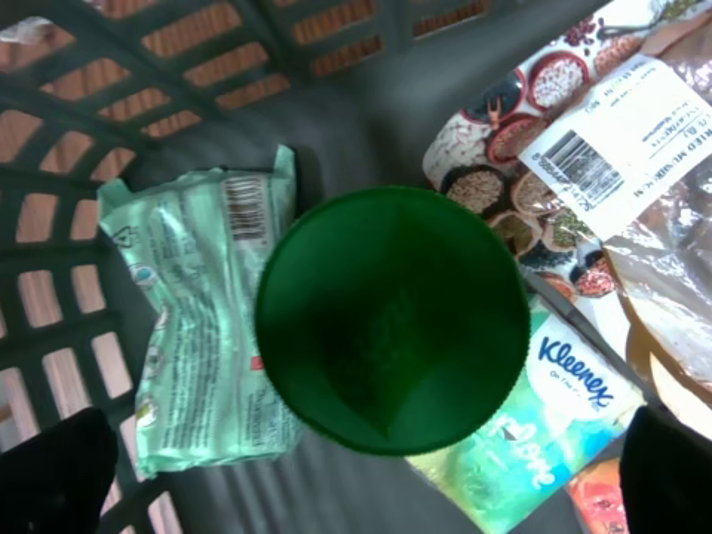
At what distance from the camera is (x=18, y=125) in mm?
137

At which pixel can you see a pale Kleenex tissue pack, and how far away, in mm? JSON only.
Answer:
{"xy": [576, 377], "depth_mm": 163}

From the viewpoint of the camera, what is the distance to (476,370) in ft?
0.369

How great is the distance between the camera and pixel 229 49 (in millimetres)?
144

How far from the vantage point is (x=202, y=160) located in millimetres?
199

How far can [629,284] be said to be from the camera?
159mm

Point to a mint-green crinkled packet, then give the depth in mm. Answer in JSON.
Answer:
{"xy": [183, 341], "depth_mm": 184}

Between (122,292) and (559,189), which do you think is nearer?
(559,189)

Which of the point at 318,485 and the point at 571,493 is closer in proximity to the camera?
the point at 571,493

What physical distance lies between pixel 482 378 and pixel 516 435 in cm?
6.8

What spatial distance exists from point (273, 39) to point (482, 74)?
0.080 meters

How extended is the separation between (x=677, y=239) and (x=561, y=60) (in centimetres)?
7.0

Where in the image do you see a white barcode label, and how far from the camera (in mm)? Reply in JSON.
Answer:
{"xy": [629, 146], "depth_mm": 154}

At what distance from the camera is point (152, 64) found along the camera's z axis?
5.40 inches

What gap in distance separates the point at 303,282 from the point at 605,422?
0.386 feet

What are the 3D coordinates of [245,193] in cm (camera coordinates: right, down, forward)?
(-4.2, -2.8, 18.0)

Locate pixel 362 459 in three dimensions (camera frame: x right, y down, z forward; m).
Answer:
(0.003, 0.083, 0.207)

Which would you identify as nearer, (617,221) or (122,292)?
(617,221)

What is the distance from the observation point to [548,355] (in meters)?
0.165

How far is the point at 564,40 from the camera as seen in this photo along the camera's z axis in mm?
165
